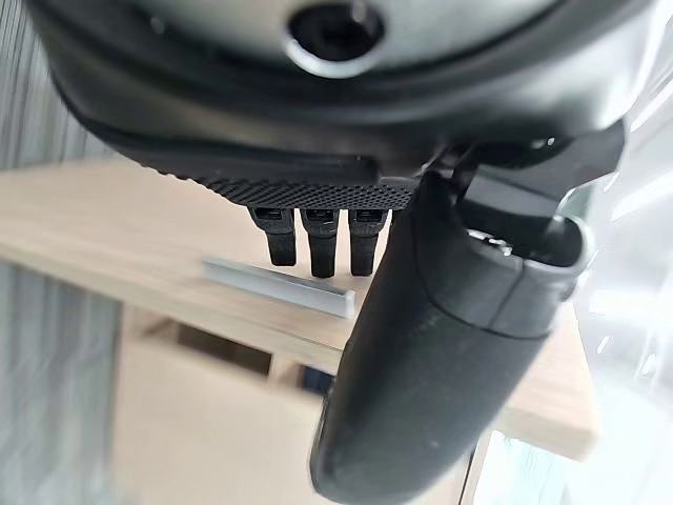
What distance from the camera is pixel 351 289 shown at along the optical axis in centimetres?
15.6

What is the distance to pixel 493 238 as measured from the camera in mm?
69

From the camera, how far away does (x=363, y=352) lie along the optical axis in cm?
8.5

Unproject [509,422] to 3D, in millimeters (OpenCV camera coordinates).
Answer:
(57, 57, 115)

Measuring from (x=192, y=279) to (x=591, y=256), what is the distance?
165 mm

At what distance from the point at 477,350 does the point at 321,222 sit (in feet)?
0.286

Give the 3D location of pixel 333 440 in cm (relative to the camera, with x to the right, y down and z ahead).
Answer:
(-0.5, 5.3, 9.7)

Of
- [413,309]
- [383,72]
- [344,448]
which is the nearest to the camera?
[383,72]

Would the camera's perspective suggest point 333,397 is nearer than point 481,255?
No

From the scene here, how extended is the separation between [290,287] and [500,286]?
0.103 metres

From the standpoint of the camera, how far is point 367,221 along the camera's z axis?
0.456 feet

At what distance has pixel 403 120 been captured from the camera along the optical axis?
0.169 ft

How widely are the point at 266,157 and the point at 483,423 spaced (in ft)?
0.269

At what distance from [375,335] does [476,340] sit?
24mm

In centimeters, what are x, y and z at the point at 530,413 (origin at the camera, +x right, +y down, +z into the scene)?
(6.4, 5.3, 11.4)

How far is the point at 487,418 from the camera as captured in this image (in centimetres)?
8.2

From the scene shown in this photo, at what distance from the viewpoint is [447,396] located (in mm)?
78

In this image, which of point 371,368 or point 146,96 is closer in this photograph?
point 146,96

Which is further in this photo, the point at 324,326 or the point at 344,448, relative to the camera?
the point at 324,326

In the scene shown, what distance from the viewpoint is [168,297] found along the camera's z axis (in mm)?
149

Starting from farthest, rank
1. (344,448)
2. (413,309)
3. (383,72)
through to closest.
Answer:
1. (344,448)
2. (413,309)
3. (383,72)

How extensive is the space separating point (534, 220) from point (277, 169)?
0.174 feet

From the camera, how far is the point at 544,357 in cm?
14.6
